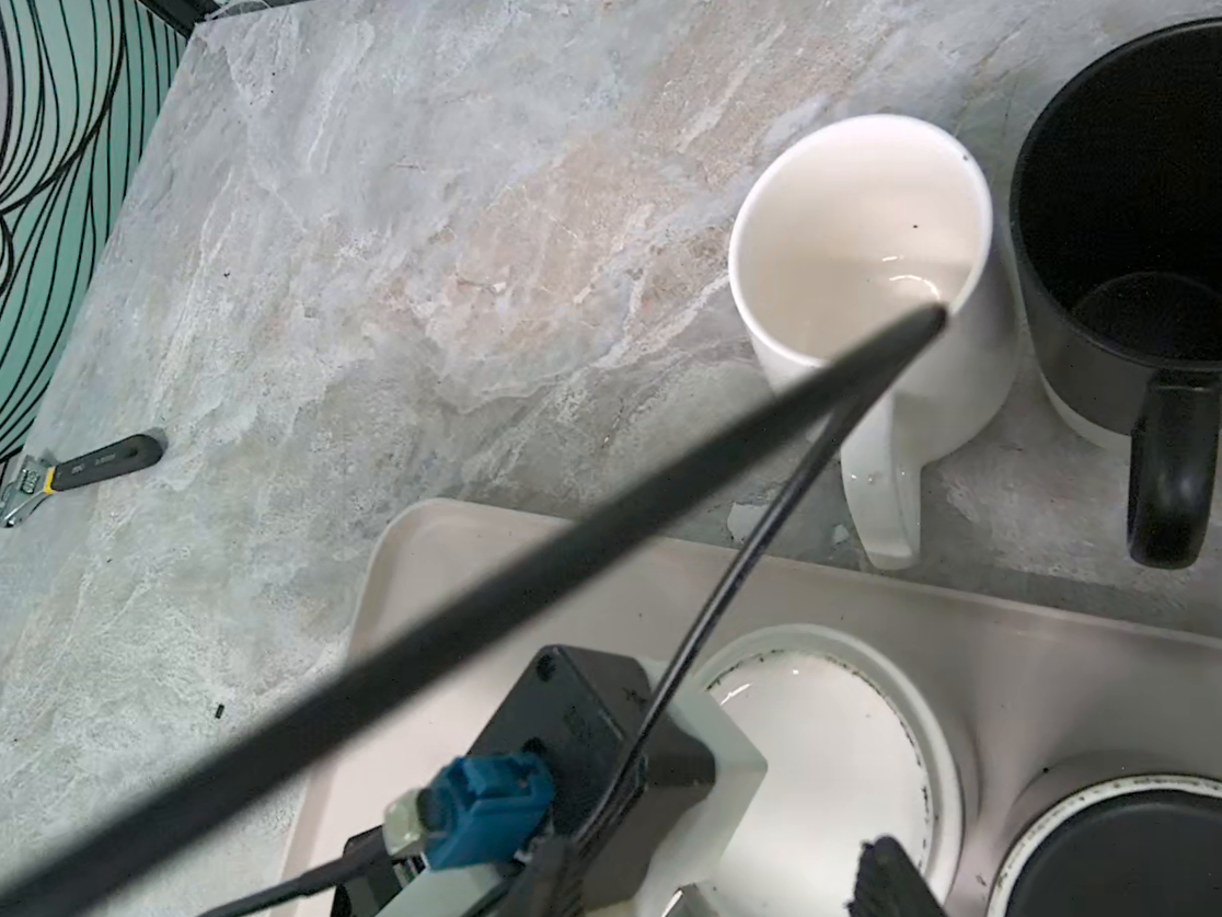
<question>Suppose the picture is spun 180°: on which side of the handle near <1183, 399> does the big white ceramic mug near <862, 226> land, right or left? Format: JSON</question>
<answer>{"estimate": "right"}</answer>
<question>Suppose the frame gets spun around a half turn. Would the handle near <1183, 399> then be to the right or left of the big white ceramic mug near <862, 226>? Format: JSON</question>
<answer>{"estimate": "left"}</answer>
<question>If pixel rows were numbered from the bottom of the photo upward, which of the handle near <1183, 399> or the big white ceramic mug near <862, 226> would sit on a higher-numbered row? Format: JSON</question>
<answer>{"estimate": "the big white ceramic mug"}</answer>
<question>For an observer way out past the handle near <1183, 399> and the big white ceramic mug near <862, 226>, facing the camera, which would be the background object, the big white ceramic mug near <862, 226> or the handle near <1183, 399>? Format: JSON</question>
<answer>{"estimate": "the handle"}</answer>
